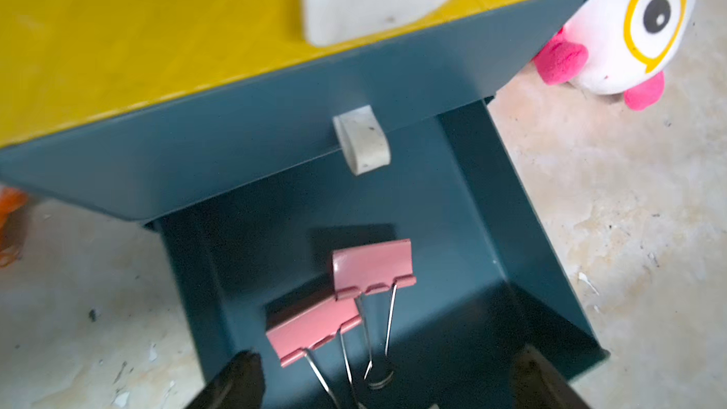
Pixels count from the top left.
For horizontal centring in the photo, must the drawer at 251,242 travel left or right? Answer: Right
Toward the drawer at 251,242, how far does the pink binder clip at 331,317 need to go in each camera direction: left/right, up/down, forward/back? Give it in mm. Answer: Left 54 millimeters, up 36 millimeters, forward 20 millimeters
